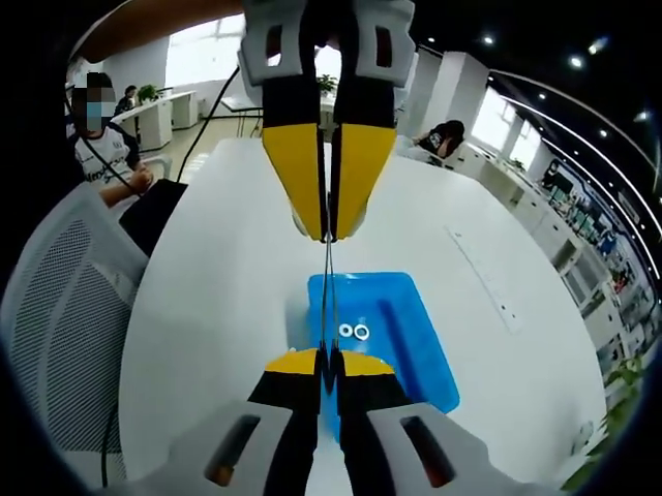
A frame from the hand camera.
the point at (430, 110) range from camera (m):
3.22
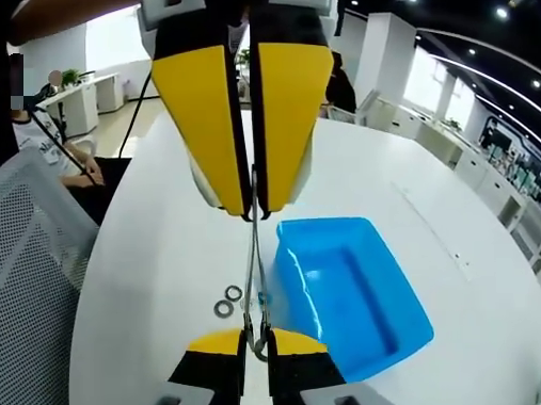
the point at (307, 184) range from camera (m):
0.41
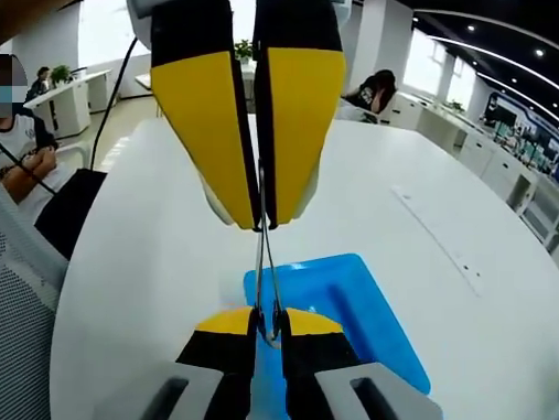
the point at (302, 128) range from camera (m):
0.05
